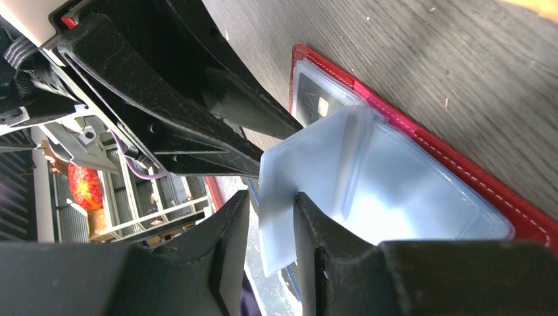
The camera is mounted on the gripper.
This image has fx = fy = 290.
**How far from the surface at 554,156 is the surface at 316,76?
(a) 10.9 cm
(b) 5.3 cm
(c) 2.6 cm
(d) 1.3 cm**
a

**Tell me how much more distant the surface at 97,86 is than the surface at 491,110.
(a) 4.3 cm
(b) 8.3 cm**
a

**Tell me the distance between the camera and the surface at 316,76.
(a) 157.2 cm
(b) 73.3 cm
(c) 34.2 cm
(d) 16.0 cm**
d

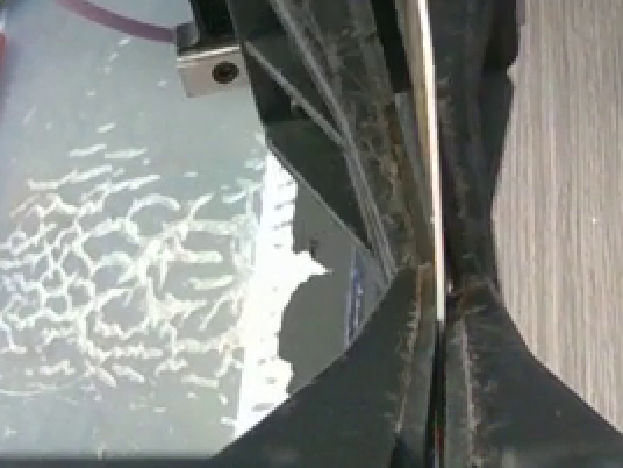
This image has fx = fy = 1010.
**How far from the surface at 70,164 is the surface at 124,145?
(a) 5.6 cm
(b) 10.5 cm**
a

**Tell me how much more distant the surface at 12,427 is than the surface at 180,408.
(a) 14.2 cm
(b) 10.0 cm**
b

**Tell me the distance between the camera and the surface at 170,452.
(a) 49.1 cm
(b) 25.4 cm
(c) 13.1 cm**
a

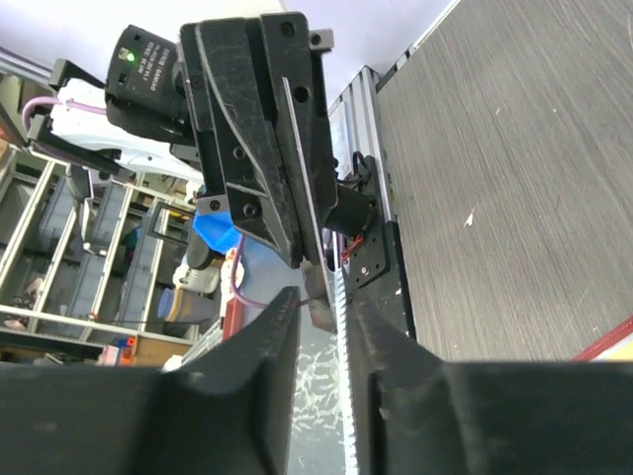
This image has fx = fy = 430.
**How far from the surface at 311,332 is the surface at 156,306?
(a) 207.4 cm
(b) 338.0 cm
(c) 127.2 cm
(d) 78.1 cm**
b

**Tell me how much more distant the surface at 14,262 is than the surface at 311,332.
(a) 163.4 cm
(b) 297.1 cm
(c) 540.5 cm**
b

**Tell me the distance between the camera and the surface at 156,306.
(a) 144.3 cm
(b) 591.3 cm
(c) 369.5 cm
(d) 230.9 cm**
c

